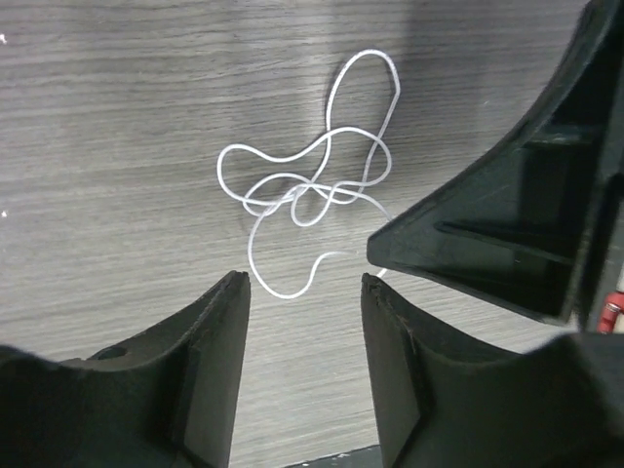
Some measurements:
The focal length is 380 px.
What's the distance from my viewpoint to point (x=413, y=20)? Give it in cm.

17.7cm

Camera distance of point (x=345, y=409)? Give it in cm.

27.1cm

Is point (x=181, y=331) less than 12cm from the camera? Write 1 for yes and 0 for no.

1

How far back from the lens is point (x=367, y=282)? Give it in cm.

13.6cm

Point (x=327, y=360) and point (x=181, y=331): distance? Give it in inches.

6.9in

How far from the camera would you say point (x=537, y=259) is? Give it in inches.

5.2in

